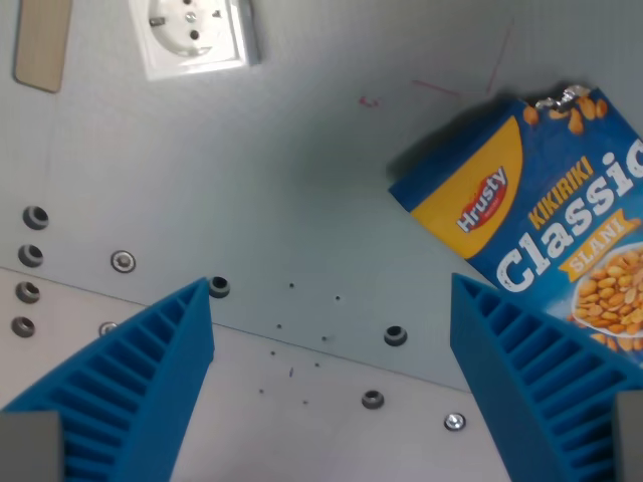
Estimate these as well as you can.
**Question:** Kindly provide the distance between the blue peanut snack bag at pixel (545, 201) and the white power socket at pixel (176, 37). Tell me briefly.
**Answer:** About 247 millimeters apart.

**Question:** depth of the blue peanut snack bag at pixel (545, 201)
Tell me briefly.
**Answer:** Looks like 390 millimeters.

